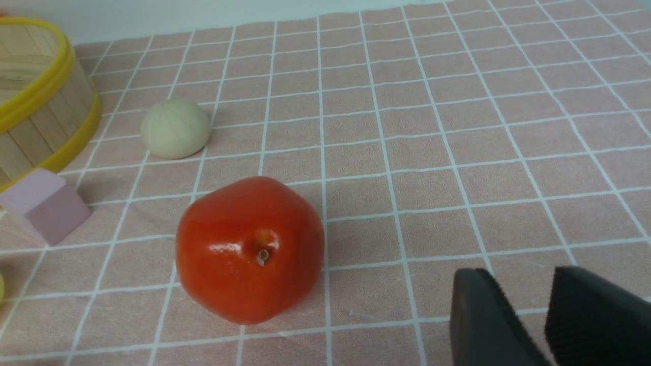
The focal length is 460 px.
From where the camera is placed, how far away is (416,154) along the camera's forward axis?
1.179ft

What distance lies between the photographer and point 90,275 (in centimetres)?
30.0

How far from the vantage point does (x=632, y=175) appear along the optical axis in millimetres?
324

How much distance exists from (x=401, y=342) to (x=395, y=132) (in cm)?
18.6

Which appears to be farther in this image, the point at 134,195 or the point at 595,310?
the point at 134,195

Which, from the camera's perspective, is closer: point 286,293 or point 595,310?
point 595,310

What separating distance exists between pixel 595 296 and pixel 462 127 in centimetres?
29.7

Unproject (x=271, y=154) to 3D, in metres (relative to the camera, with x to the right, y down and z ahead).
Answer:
(-0.052, -0.030, 0.374)

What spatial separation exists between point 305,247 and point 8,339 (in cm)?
19.0

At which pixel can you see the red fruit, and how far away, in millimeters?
(248, 248), 220 millimeters

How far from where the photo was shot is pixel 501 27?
1.605ft

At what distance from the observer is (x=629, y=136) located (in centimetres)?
35.3

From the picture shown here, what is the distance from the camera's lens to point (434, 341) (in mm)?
248

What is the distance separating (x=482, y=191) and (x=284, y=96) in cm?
20.5

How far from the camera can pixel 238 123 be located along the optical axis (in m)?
0.407

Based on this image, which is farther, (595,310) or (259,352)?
(259,352)

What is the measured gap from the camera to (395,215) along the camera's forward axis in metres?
0.316

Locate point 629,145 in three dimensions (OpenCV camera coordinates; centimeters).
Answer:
(22.0, -3.4, 34.6)
